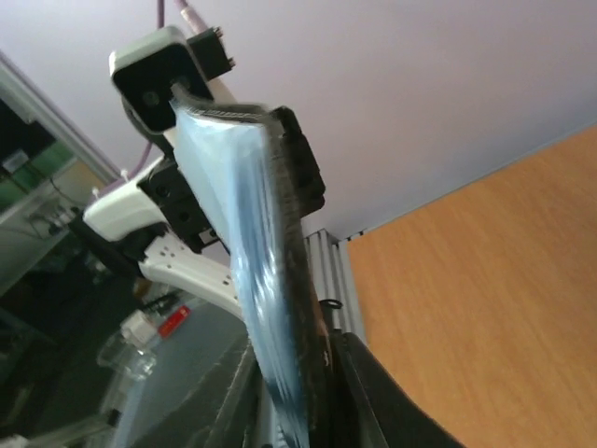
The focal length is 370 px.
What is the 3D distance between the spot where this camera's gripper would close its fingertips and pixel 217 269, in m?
0.445

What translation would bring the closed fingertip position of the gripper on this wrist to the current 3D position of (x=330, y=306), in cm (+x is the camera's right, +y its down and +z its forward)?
(6.0, 11.5, 54.6)

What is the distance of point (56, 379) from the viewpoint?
9.028 ft

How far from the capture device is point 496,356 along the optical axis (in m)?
0.453

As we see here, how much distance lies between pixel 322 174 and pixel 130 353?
58.8 centimetres

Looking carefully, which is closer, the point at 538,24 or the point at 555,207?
the point at 555,207

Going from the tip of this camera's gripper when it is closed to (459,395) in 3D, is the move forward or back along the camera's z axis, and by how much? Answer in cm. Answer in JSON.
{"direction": "forward", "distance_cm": 34.9}

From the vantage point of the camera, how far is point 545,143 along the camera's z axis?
2.376 ft

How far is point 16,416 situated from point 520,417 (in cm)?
345.3

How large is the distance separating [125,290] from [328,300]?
3048 mm

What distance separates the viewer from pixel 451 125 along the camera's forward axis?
2.307 ft

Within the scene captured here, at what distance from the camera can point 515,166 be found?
2.191 feet

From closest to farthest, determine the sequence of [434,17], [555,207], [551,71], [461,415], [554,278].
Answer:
[461,415] < [554,278] < [555,207] < [434,17] < [551,71]

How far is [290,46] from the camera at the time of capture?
2.026 ft

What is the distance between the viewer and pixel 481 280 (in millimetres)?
540

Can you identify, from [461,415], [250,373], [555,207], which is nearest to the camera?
[250,373]

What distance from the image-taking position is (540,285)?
487mm

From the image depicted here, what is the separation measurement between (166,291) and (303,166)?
0.906m

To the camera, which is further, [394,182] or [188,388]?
[394,182]

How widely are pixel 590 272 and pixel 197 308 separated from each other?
30.10 inches

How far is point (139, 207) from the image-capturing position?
0.415 meters

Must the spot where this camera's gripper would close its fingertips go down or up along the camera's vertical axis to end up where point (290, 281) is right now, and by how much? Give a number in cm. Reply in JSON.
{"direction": "up", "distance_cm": 2.3}

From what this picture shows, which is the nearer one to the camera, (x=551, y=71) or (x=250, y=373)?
(x=250, y=373)

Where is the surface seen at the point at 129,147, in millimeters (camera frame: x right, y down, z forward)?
(-326, -145, 714)

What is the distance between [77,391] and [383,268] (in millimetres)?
2663

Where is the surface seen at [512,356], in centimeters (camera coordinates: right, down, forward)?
(26.5, 16.4, 44.3)

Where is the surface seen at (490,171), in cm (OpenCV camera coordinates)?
(40.3, -10.4, 75.7)
